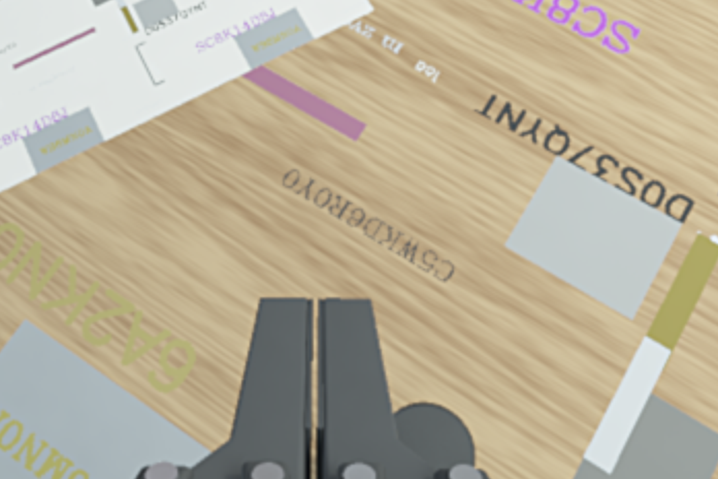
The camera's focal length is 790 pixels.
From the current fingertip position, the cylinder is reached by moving 1.7 inches to the right, 4.1 inches down and 3.2 inches forward.
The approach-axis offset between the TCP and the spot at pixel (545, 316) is 6.0 inches.
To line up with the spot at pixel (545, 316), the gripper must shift right.
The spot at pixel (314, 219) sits 7.9 inches from the gripper's fingertips.
